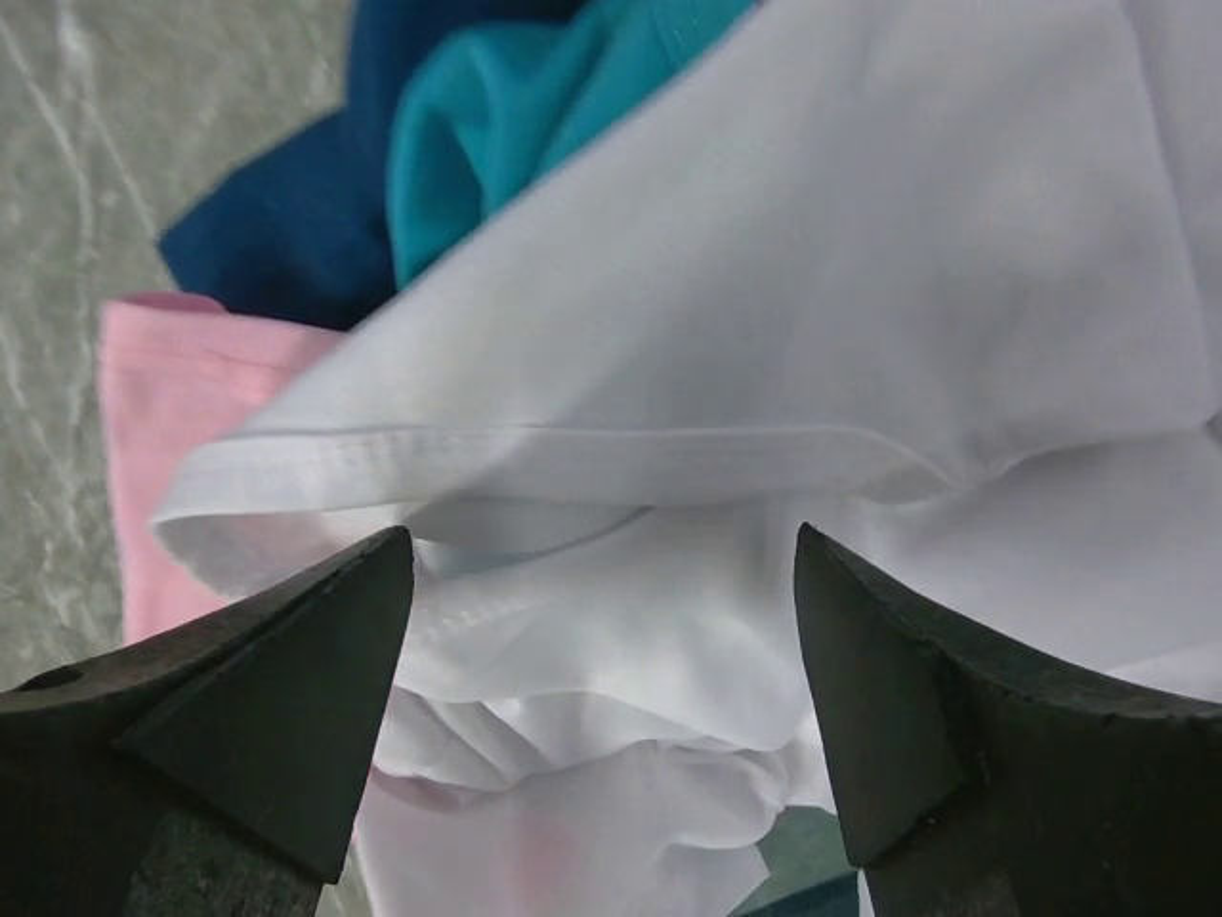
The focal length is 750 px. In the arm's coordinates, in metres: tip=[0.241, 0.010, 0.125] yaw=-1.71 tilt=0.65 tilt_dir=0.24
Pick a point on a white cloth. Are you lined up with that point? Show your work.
White cloth: pixel (881, 287)
Where the gripper would land if it went straight down: (602, 544)
Gap right in the picture ≈ 0.049 m
Gap up in the picture ≈ 0.050 m
Picture right, in the arm's axes = (cos(yaw), sin(yaw)) = (cos(-1.71), sin(-1.71)) = (-0.139, -0.990)
Picture up, in the arm's axes = (-sin(yaw), cos(yaw)) = (0.990, -0.139)
Move = gap right × picture right + gap up × picture up = 0.049 × (-0.139, -0.990) + 0.050 × (0.990, -0.139) = (0.043, -0.055) m
Goal = tip + move = (0.241, 0.010) + (0.043, -0.055) = (0.284, -0.045) m
Length of the move = √(0.043² + (-0.055)²) = 0.070 m
Lined up (within 0.02 m)? 0.070 ≥ 0.02, so no
